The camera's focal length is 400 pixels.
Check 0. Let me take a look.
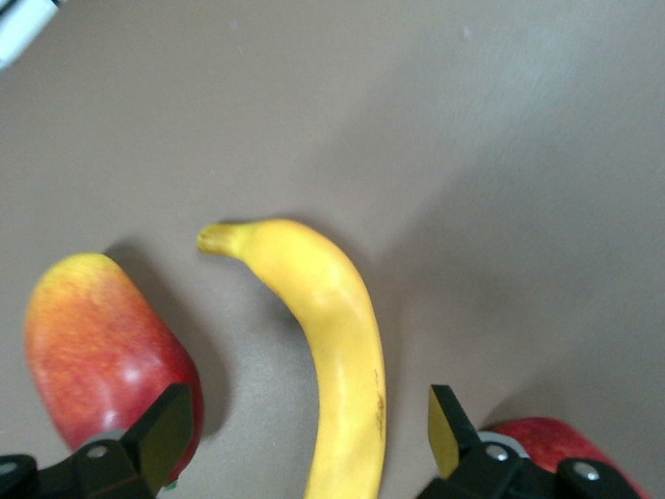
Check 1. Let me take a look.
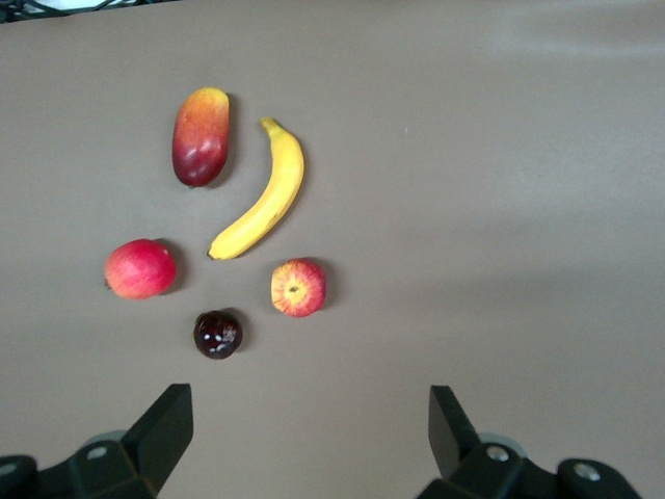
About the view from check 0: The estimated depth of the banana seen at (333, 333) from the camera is 185 mm.
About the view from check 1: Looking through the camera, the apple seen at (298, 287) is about 467 mm away.
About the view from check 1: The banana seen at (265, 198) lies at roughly 488 mm from the camera.
